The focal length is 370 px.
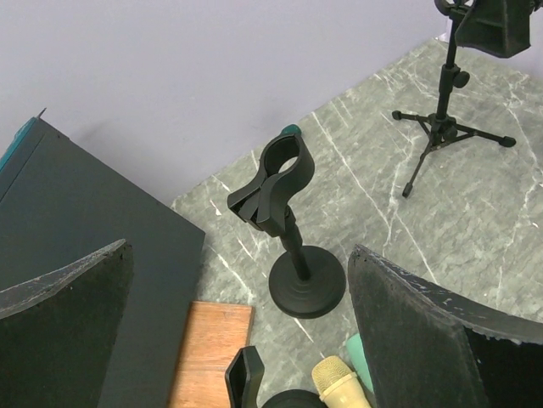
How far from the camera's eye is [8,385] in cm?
6.8

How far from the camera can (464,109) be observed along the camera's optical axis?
2.182 ft

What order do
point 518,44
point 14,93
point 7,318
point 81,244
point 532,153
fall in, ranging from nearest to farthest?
point 7,318 → point 518,44 → point 81,244 → point 14,93 → point 532,153

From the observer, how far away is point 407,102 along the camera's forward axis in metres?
0.709

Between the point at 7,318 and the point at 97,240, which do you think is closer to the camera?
the point at 7,318

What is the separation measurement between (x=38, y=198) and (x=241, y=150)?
395 mm

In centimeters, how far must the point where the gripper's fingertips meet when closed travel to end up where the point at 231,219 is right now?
48.9

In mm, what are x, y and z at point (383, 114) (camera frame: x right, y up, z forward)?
(210, 170, 703)

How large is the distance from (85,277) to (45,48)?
1.574ft

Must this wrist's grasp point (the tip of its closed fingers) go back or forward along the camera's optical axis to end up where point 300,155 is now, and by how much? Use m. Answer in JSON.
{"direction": "forward", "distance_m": 0.201}

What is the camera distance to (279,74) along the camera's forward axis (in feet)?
2.171

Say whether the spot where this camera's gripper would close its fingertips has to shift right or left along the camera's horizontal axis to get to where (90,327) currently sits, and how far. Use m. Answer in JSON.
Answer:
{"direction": "left", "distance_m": 0.041}

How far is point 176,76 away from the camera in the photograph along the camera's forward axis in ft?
1.857

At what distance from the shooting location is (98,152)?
1.869 ft

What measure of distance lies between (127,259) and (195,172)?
0.565 metres

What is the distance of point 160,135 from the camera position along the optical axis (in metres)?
0.609

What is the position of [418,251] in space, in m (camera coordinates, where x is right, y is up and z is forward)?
(0.207, -0.066, 0.524)

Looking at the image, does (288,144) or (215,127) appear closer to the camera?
(288,144)

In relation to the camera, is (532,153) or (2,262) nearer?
(2,262)

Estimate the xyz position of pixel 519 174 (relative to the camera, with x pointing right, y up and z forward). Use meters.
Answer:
(0.371, 0.044, 0.560)

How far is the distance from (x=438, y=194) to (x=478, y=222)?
70mm

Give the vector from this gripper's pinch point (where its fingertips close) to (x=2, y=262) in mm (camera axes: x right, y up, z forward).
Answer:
(-250, -39, 195)

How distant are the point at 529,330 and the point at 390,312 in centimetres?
4.1

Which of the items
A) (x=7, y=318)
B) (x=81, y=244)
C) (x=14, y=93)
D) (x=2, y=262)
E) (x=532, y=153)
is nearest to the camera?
(x=7, y=318)

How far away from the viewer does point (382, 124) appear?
688 mm

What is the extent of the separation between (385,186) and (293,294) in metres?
0.238

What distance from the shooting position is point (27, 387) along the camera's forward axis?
0.074 meters
